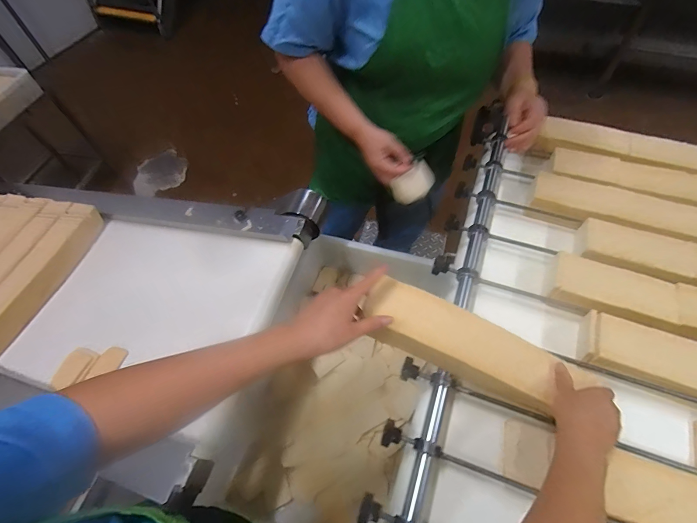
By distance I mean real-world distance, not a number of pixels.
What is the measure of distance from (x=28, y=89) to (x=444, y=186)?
6.293ft

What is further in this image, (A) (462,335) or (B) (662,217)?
(B) (662,217)

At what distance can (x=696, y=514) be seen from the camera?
394 millimetres

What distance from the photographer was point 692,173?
0.680 m

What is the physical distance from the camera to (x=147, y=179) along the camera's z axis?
7.497 ft

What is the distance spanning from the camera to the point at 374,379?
82.7 centimetres

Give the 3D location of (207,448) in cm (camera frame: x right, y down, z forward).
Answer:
(-22.7, 29.9, 54.7)

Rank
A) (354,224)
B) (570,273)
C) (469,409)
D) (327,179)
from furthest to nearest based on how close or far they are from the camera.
(354,224) > (327,179) > (570,273) > (469,409)

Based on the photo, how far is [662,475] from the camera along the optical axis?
0.421m

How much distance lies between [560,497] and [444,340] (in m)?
0.193

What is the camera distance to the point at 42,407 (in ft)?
0.915

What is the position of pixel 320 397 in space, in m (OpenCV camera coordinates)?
(-0.066, 0.323, 0.812)

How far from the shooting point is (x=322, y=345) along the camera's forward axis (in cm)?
38.4

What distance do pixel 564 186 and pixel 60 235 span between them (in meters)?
1.108

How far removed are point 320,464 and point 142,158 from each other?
2.428 meters

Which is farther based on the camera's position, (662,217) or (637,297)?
(662,217)

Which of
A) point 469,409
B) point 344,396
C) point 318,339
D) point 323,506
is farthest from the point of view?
point 344,396

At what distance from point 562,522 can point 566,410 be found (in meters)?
0.133

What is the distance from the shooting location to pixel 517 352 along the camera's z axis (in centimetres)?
46.5

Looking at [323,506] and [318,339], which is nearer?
[318,339]

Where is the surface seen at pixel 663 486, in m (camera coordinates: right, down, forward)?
(0.382, 0.272, 0.413)

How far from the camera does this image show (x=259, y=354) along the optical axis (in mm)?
361

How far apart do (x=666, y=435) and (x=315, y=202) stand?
0.720 meters
